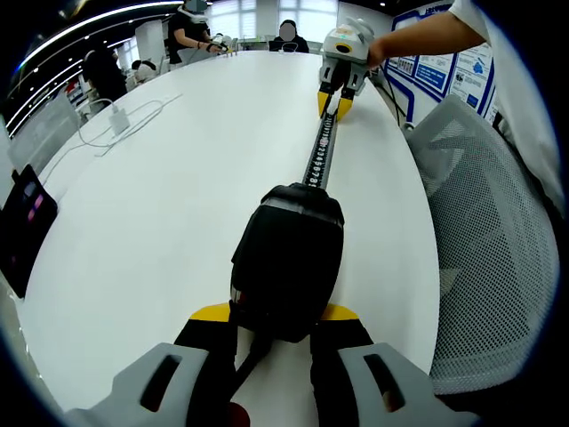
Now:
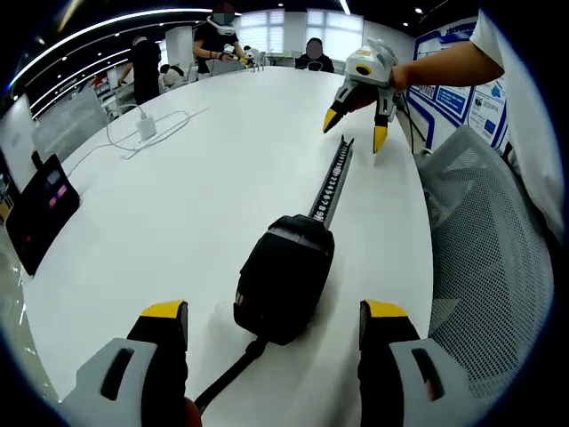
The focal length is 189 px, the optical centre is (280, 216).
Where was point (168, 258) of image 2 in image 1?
[150, 254]
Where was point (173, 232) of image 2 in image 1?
[154, 225]
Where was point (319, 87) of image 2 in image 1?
[295, 67]
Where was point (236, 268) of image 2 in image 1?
[226, 255]
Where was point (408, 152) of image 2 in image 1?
[393, 124]
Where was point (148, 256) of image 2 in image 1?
[129, 255]
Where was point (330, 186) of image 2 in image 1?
[319, 157]
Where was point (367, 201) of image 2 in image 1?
[359, 172]
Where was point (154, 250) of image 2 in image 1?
[135, 247]
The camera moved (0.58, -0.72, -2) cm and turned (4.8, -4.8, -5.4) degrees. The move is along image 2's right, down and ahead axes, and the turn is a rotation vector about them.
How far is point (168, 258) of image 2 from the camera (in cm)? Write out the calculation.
In image 1: (150, 254)
Lens distortion: too large to triangulate
Estimated depth ≈ 17.4 cm
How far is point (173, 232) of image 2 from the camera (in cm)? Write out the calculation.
In image 1: (154, 225)
Lens distortion: too large to triangulate
Estimated depth ≈ 19.5 cm
